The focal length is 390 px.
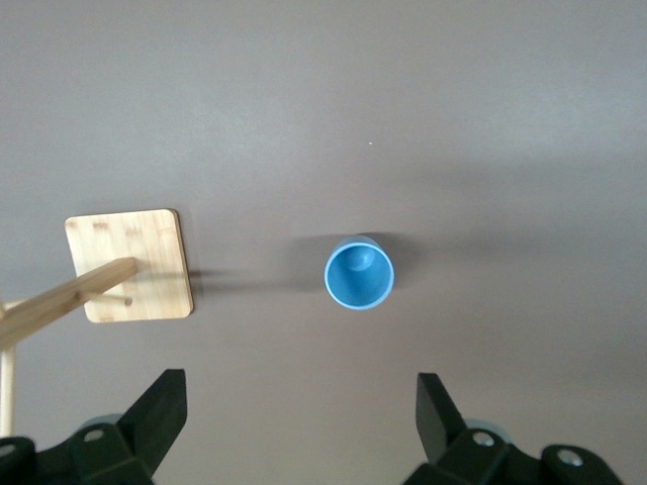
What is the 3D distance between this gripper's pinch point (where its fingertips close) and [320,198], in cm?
38.9

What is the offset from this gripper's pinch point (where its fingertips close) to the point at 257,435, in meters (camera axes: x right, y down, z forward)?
(-0.100, 0.239, 0.456)

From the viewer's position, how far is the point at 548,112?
493mm

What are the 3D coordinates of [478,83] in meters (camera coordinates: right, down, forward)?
(0.191, -0.206, 0.489)

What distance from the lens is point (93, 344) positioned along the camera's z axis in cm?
59.7

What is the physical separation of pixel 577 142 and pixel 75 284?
2.088 feet

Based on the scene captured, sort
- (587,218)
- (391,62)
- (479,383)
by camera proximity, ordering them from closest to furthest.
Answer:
(391,62)
(587,218)
(479,383)

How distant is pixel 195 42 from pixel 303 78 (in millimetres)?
144

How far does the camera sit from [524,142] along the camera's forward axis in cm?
50.3

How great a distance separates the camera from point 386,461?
2.034 ft

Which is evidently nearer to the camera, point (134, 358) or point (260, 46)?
point (260, 46)

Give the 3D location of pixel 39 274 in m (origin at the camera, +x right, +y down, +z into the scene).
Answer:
(-0.424, 0.041, 0.574)

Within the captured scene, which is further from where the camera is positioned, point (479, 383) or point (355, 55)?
point (479, 383)

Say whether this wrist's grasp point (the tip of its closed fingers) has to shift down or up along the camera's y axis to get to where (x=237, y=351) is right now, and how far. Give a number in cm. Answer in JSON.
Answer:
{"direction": "down", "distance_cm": 9.5}

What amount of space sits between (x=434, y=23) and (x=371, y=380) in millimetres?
492

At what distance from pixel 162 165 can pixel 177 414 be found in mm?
456

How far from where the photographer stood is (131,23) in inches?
19.36

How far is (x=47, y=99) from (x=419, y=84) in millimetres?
490

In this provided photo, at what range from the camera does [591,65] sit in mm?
479

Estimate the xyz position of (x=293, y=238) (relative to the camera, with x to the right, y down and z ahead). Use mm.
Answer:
(-46, -11, 546)

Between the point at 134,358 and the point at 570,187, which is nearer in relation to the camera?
the point at 570,187

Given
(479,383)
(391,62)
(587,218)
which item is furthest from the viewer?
(479,383)

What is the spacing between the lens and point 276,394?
0.602 m

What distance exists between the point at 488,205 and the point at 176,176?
1.392ft

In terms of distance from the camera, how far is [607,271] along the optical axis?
1.759 feet

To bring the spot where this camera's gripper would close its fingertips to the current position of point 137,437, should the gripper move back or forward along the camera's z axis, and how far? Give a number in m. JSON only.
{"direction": "back", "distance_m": 0.050}

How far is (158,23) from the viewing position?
49.0cm
